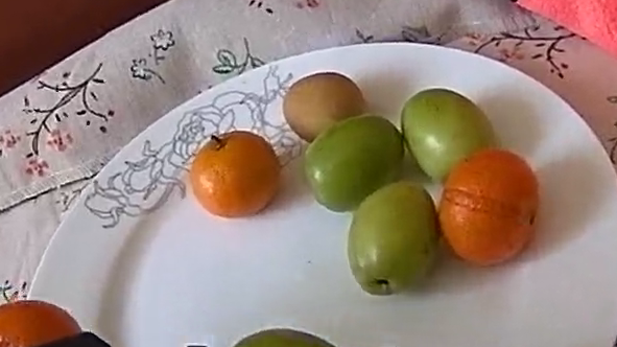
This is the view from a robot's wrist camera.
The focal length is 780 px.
**How wide is the orange located at <487, 209> where the fingers would close on it?
[A] 10.3 cm
[B] 1.4 cm
[C] 2.8 cm
[D] 5.4 cm**
[C]

**In this image, which is closer: the white plate or the orange located at <487, 209>?
[A] the white plate
[B] the orange**
[B]

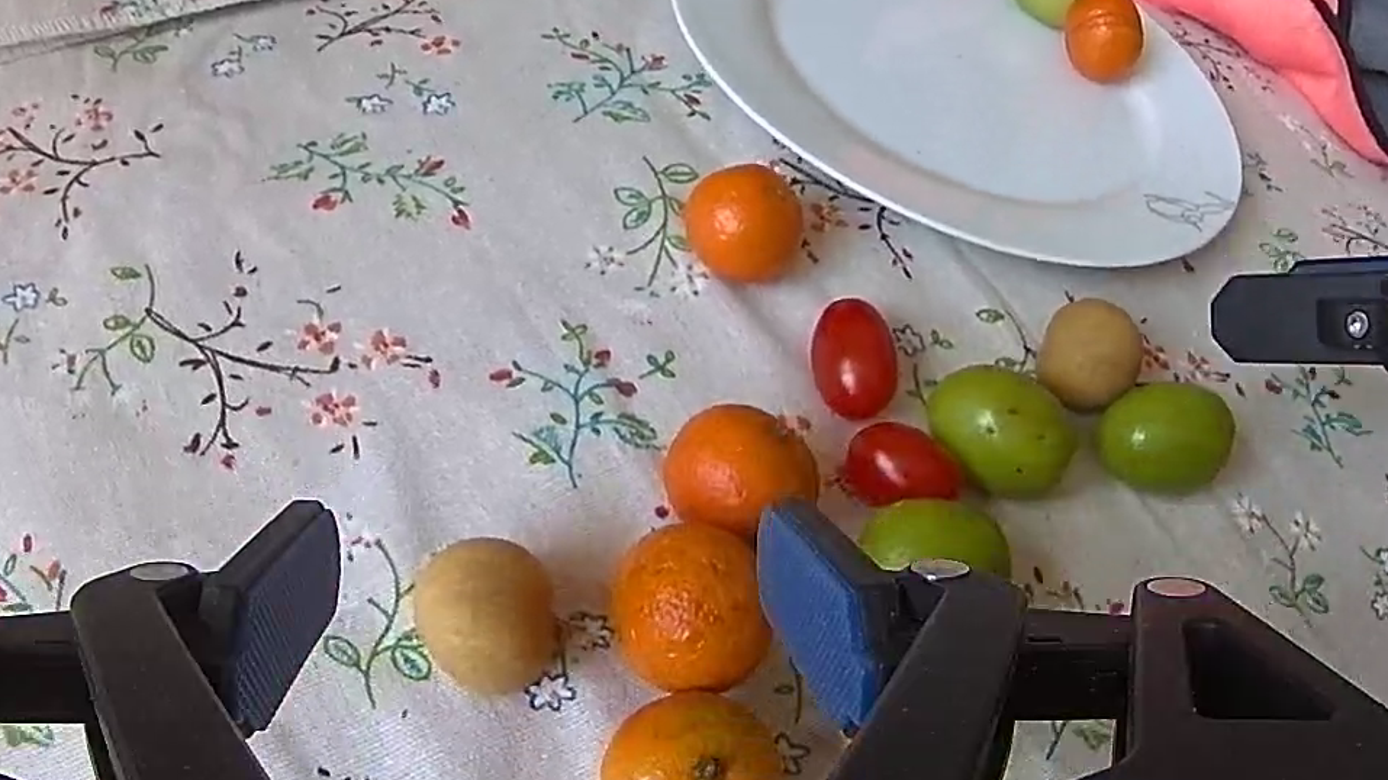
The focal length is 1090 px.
**How wide is the tan round fruit located at <480, 598> where the fingers would close on it?**
2.5 cm

**In this image, which is closer: the small orange fruit located at <691, 629> or the white plate?
[A] the white plate
[B] the small orange fruit**
[B]

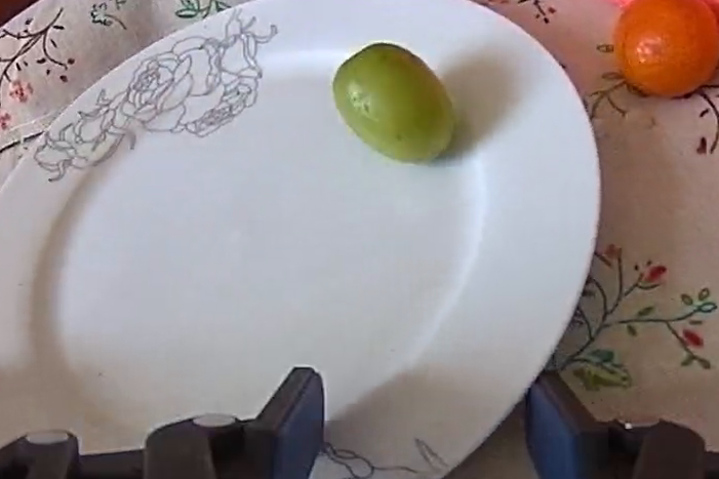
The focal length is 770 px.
**How wide is the green fruit where the fingers would close on it?
[A] 3.7 cm
[B] 2.3 cm
[C] 1.4 cm
[D] 6.0 cm**
[A]

